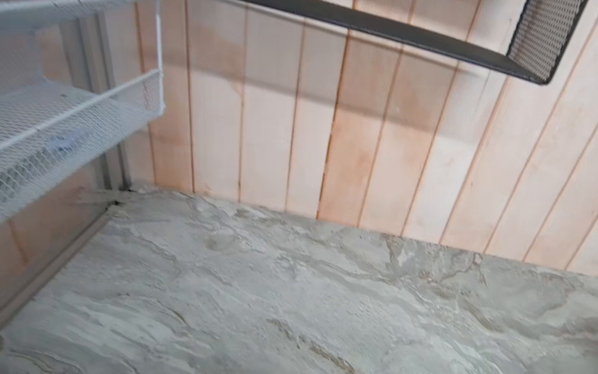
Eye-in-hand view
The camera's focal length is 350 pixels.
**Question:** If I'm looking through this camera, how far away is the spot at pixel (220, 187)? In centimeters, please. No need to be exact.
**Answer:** Approximately 54 cm.

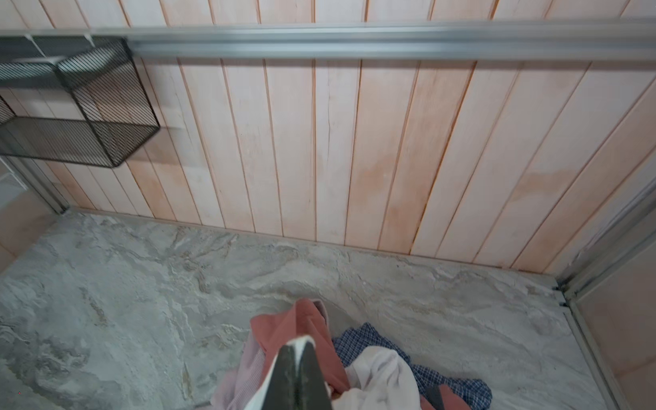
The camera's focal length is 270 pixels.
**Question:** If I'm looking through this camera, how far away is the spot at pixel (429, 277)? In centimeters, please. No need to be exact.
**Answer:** Approximately 54 cm.

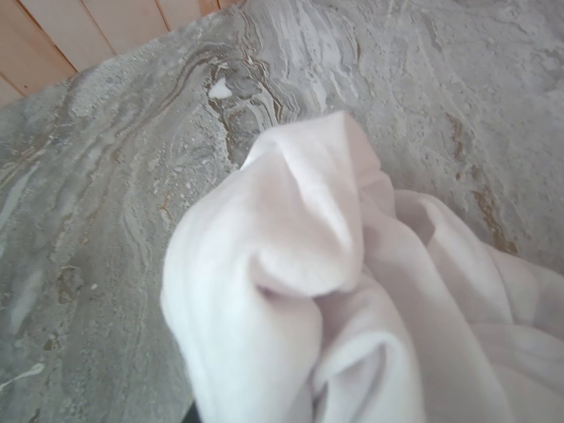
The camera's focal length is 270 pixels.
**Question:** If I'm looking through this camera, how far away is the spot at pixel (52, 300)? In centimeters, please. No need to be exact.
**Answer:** Approximately 15 cm.

